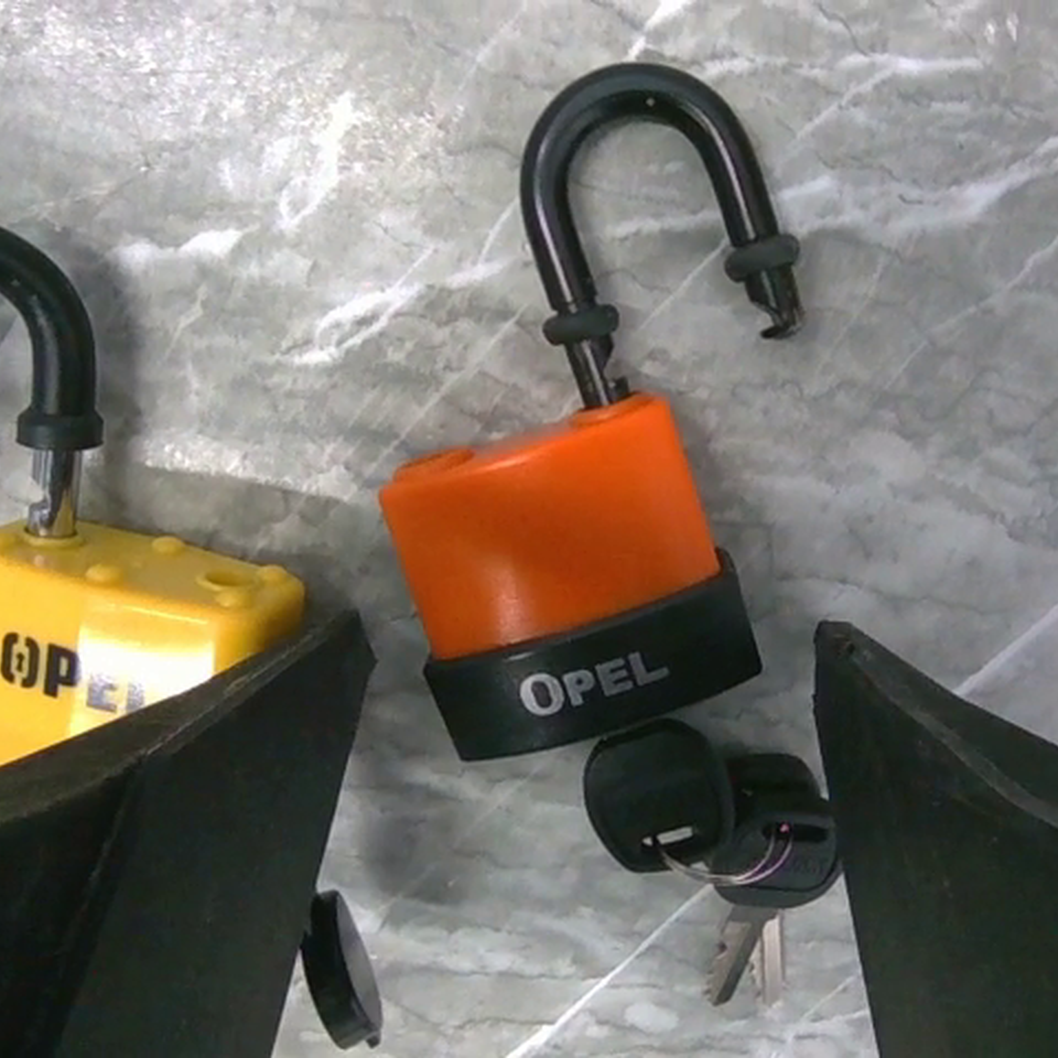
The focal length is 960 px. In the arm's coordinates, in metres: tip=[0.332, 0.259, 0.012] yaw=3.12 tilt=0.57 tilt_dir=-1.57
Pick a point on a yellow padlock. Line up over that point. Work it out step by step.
Yellow padlock: pixel (102, 616)
Where the gripper would land: (579, 644)
Gap right in the image ~ -0.061 m
Gap up in the image ~ 0.015 m
Image right, in the arm's axes = (cos(yaw), sin(yaw)) = (cos(3.12), sin(3.12)) = (-1.000, 0.022)
Image up, in the arm's axes = (-sin(yaw), cos(yaw)) = (-0.022, -1.000)
Move = gap right * image right + gap up * image up = -0.061 * (-1.000, 0.022) + 0.015 * (-0.022, -1.000) = (0.061, -0.016) m
Goal = tip + move = (0.332, 0.259) + (0.061, -0.016) = (0.393, 0.243) m
Length of the move = sqrt(0.061**2 + (-0.016)**2) = 0.063 m
Lined up before the move (within 0.02 m)? 0.063 >= 0.02, so no
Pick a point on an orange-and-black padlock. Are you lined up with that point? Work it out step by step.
Orange-and-black padlock: pixel (569, 574)
Where the gripper would land: (579, 644)
Gap right in the image ~ 0.000 m
Gap up in the image ~ 0.018 m
Image right, in the arm's axes = (cos(yaw), sin(yaw)) = (cos(3.12), sin(3.12)) = (-1.000, 0.022)
Image up, in the arm's axes = (-sin(yaw), cos(yaw)) = (-0.022, -1.000)
Move = gap right * image right + gap up * image up = 0.000 * (-1.000, 0.022) + 0.018 * (-0.022, -1.000) = (0.000, -0.018) m
Goal = tip + move = (0.332, 0.259) + (0.000, -0.018) = (0.332, 0.241) m
Length of the move = sqrt(0.000**2 + (-0.018)**2) = 0.018 m
Lined up (within 0.02 m)? 0.018 < 0.02, so yes
